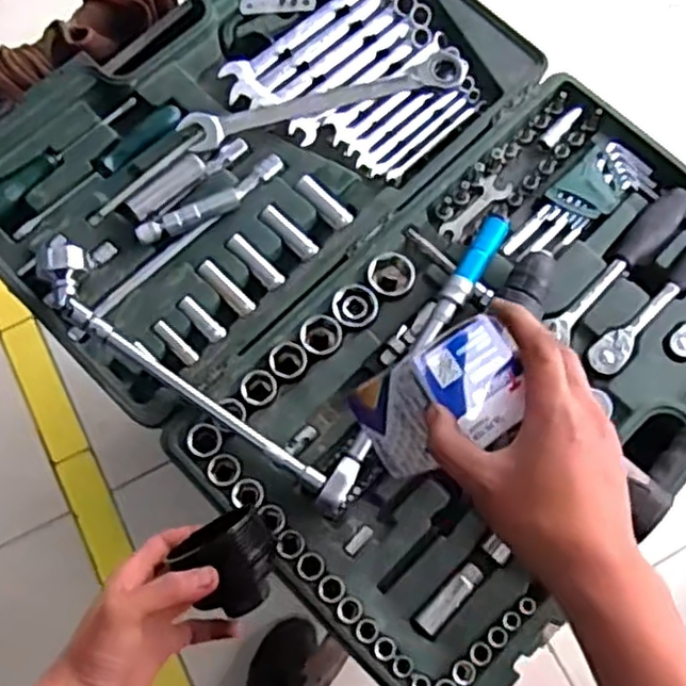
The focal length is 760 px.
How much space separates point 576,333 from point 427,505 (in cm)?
20.6

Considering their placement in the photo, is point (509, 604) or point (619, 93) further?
point (619, 93)

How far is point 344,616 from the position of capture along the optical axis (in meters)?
0.605

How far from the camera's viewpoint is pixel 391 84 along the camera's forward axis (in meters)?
0.767

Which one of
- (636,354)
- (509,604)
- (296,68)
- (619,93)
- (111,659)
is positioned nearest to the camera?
(111,659)

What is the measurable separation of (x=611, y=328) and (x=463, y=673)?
321mm

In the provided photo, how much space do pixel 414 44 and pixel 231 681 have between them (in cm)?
111.9

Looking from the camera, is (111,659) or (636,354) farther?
(636,354)

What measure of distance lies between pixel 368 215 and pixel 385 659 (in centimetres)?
38.1

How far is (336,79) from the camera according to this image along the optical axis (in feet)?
2.513

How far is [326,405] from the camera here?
0.665m

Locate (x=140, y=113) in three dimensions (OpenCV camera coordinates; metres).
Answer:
(-0.203, -0.229, 0.757)

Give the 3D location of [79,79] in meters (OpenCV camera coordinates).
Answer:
(-0.261, -0.261, 0.749)

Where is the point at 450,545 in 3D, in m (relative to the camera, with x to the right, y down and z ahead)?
(0.088, 0.167, 0.634)

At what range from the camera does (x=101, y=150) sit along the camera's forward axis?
0.738 metres

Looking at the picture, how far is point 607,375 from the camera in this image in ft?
2.225

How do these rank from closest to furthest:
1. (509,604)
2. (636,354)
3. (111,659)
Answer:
(111,659) < (509,604) < (636,354)

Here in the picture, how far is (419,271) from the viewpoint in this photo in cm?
69.7

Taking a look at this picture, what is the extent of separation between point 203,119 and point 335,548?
1.352 feet

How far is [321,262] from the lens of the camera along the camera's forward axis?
695 mm

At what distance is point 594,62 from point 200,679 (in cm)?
154.0

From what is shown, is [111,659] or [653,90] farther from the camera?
[653,90]

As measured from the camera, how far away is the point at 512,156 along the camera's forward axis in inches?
29.42
